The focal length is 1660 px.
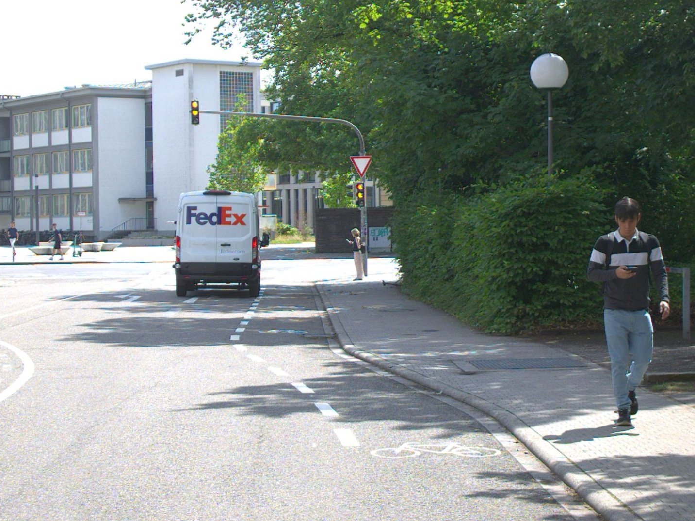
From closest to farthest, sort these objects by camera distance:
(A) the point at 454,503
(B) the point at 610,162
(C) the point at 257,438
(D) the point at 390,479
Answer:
(A) the point at 454,503 → (D) the point at 390,479 → (C) the point at 257,438 → (B) the point at 610,162

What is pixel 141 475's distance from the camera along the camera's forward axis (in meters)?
10.5

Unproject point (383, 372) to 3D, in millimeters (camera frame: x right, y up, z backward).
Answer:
(402, -1231, -18333)

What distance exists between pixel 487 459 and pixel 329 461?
108 centimetres

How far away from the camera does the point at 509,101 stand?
1335 inches

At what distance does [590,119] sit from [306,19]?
467 inches

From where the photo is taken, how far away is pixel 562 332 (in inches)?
883

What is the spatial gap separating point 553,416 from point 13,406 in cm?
473

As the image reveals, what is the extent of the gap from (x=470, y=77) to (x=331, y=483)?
64.4 feet

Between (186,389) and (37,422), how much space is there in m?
2.96

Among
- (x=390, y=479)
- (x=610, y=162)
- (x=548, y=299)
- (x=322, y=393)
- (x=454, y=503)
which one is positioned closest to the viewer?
(x=454, y=503)

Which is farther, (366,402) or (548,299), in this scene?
(548,299)

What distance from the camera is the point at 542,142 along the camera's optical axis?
108ft

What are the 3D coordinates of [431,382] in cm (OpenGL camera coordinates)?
(84, -122, -1674)

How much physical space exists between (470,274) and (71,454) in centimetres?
1904

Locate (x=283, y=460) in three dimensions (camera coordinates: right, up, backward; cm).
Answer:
(-43, -134, -1121)

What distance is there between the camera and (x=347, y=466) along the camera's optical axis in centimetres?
1097

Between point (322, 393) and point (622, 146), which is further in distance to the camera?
point (622, 146)

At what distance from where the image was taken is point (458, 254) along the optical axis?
3159cm

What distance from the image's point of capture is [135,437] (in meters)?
12.4

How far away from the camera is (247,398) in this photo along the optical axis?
50.3ft

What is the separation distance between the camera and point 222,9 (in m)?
43.8

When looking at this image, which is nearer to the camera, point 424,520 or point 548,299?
point 424,520
